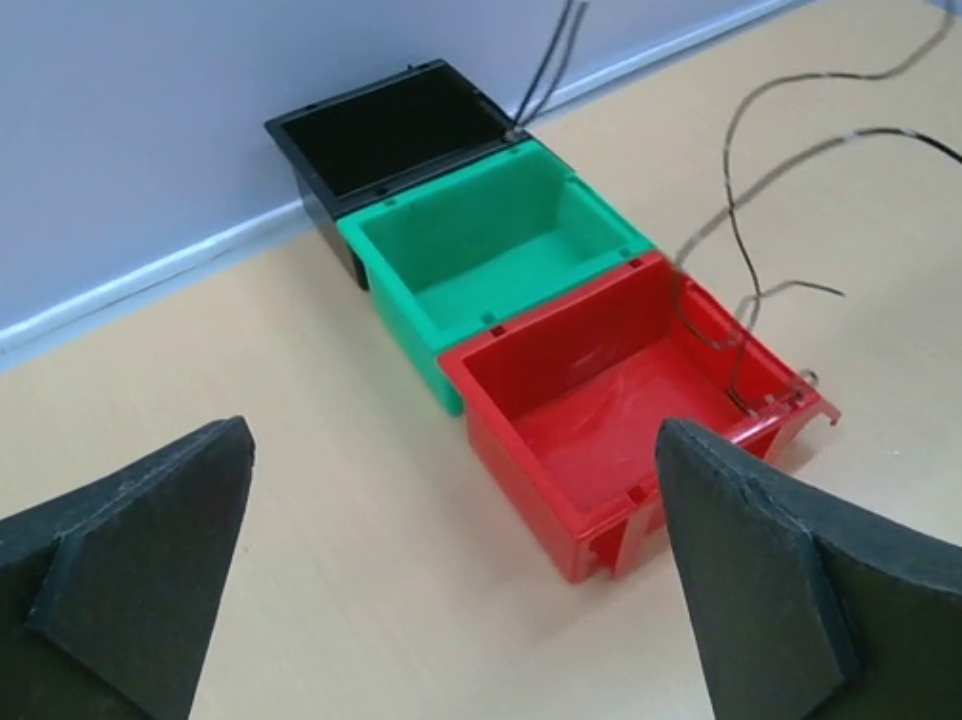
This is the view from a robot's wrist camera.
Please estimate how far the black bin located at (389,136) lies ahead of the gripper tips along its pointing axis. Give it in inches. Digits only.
15.0

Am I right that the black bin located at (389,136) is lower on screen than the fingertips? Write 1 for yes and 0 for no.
0

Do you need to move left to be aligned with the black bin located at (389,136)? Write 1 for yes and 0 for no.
1

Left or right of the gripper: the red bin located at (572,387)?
right

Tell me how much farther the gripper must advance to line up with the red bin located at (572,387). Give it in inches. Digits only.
7.2

